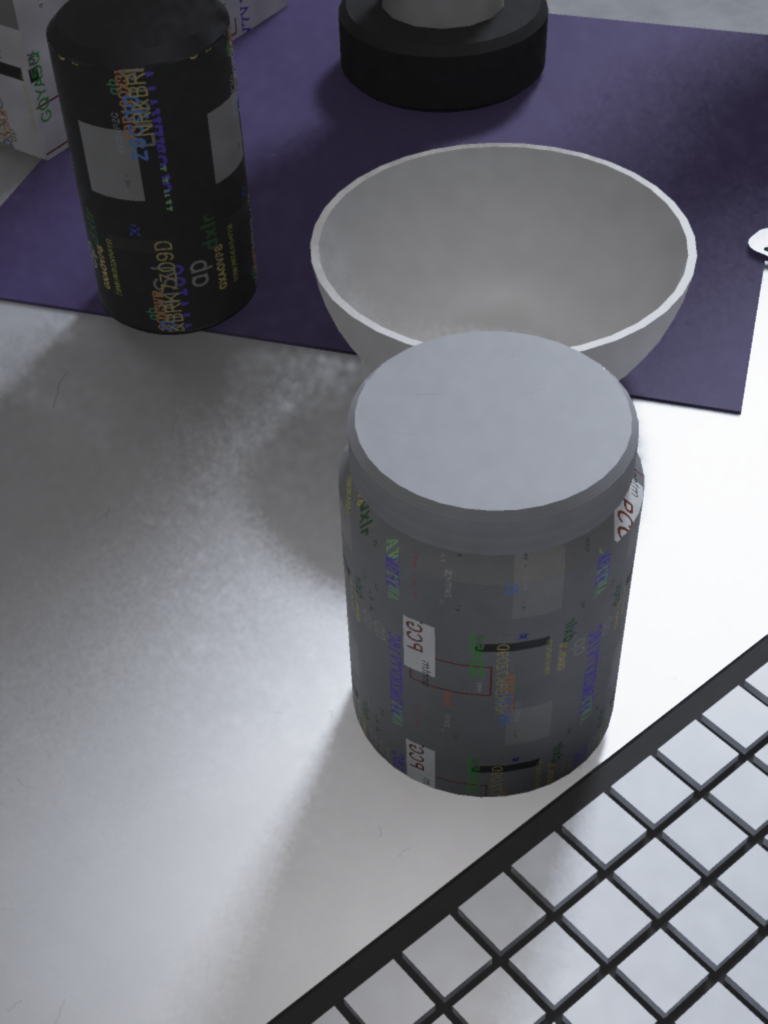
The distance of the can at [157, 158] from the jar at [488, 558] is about 24 cm.
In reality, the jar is 8 cm wide.
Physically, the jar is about 13 cm in length.
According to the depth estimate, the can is 51 cm from the camera.
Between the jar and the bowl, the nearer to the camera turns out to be the jar.
